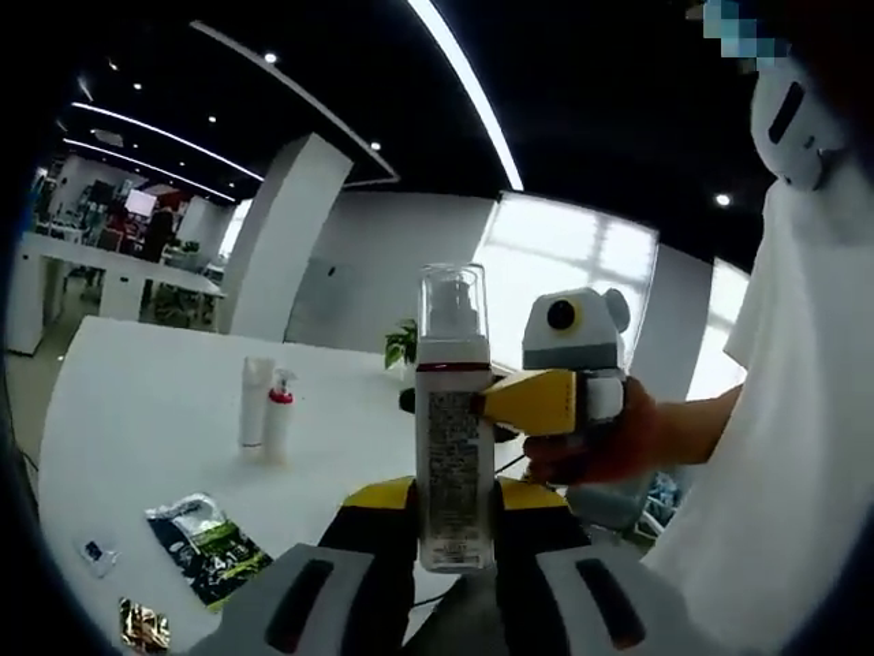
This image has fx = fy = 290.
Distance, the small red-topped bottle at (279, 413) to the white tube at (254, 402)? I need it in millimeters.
Roughly 50 mm.

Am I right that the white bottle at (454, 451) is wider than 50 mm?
No.

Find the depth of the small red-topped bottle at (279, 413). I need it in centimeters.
Roughly 40.6 cm.

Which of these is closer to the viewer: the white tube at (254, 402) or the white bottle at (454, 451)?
The white bottle.

